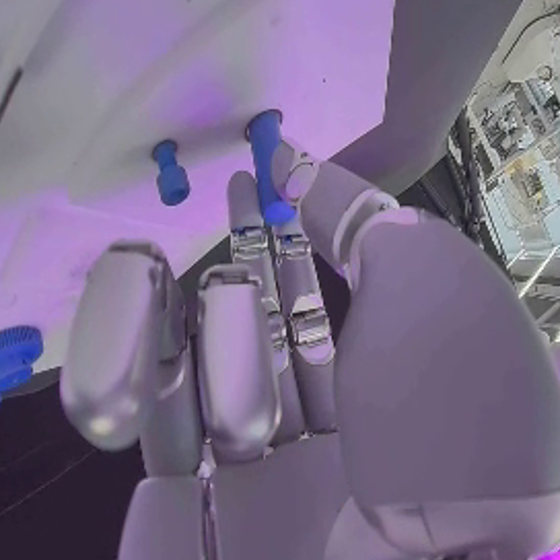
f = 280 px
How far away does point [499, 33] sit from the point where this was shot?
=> I'd say 156 millimeters.
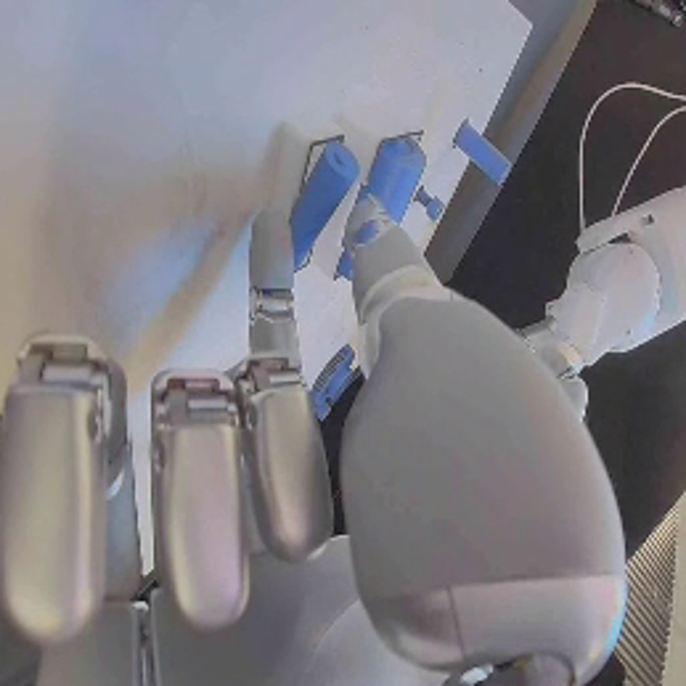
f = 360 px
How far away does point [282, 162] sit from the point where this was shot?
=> I'd say 123 millimeters.
